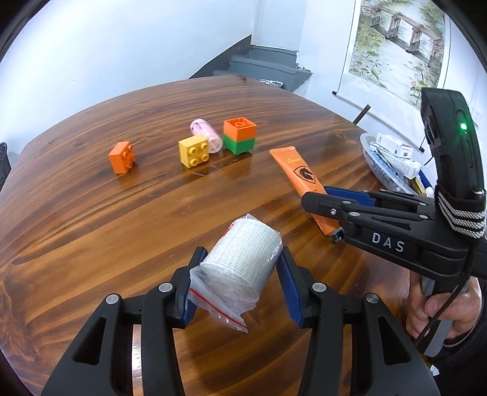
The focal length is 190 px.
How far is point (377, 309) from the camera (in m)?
0.052
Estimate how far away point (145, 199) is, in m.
0.186
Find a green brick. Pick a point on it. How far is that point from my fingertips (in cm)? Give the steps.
Where the fingertips would meet: at (239, 252), depth ~ 13.1 cm
Green brick: at (237, 147), depth ~ 23.9 cm
Forward = object depth - fingertip depth = 23.9 - 13.1 = 10.8 cm
Right of the fingertips ~ -0.3 cm
Down from the fingertips ~ -10.8 cm
Distance = sqrt(forward**2 + right**2 + down**2) = sqrt(10.8**2 + (-0.3)**2 + (-10.8)**2) = 15.3 cm
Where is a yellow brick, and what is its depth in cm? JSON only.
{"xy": [193, 149], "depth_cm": 20.9}
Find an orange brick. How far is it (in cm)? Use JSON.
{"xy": [122, 158], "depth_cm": 20.0}
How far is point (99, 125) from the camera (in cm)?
32.5
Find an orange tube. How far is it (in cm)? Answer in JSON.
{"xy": [303, 179], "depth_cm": 16.9}
